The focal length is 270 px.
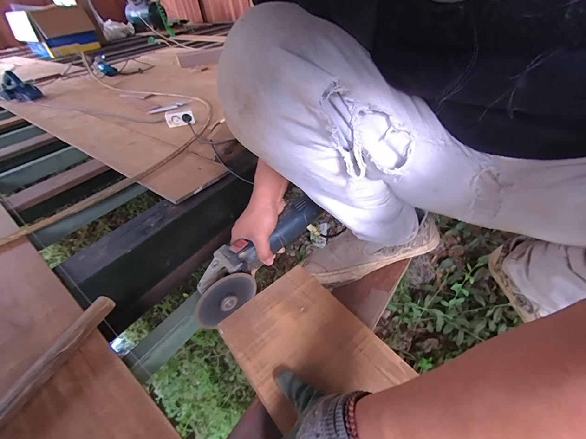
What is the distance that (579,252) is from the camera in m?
0.297

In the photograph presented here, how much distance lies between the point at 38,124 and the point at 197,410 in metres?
1.640

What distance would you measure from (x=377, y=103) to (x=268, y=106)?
0.332 feet

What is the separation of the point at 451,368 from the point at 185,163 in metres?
0.836

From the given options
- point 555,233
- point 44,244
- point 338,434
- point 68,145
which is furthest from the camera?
point 68,145

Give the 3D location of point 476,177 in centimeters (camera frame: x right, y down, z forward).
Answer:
(19.7, -4.5, 28.6)

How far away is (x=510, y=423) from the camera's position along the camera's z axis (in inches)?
6.28

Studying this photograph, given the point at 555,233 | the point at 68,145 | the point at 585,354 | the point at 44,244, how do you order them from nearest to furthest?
the point at 585,354
the point at 555,233
the point at 44,244
the point at 68,145

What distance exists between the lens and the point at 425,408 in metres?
0.200

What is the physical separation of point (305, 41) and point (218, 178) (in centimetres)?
59.5

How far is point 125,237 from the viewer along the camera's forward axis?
24.82 inches

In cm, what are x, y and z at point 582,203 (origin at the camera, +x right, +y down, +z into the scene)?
(25.9, -1.4, 23.9)

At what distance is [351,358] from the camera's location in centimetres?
37.2

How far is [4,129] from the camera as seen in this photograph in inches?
46.76

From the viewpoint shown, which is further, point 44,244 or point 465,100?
point 44,244

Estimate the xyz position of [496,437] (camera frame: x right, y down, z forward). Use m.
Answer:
(0.126, 0.136, 0.166)

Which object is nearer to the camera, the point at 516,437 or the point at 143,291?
the point at 516,437

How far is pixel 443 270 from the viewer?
1.436m

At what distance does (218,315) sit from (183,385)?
156.4 cm

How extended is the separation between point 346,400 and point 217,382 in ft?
4.870

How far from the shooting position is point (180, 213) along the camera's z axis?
0.684 m

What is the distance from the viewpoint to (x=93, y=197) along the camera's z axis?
72.2cm
